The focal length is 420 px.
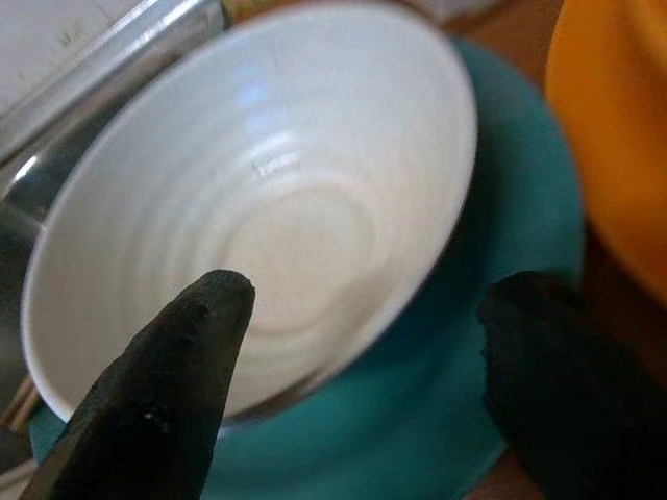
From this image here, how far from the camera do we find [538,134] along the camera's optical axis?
131 mm

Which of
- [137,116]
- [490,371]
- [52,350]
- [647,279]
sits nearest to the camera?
[490,371]

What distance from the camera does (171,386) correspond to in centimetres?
6.4

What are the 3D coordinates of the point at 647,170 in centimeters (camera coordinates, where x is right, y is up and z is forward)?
(9.5, 2.2, 12.4)

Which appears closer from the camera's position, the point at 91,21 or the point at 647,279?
the point at 647,279

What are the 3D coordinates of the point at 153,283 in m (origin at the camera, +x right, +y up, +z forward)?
(-0.077, -0.017, 0.181)

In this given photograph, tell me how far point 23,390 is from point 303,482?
127mm

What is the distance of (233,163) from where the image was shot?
19.2 centimetres

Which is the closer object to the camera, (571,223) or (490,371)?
(490,371)

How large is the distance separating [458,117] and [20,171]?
0.565 m

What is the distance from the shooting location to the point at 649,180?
0.399 feet

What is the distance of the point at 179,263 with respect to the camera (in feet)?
0.617

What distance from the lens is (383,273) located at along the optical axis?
0.147 metres

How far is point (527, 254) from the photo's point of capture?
0.112 meters

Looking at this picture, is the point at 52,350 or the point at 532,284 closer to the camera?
the point at 532,284

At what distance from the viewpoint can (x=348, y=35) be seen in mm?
149

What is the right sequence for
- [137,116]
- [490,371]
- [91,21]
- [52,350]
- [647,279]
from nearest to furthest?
[490,371]
[647,279]
[52,350]
[137,116]
[91,21]

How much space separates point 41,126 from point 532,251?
0.602m

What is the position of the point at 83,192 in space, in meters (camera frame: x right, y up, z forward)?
(-0.104, 0.022, 0.175)

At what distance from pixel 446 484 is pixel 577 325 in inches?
1.91

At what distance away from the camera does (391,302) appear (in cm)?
9.2

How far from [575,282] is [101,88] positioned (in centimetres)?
54.4

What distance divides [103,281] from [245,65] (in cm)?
10.7
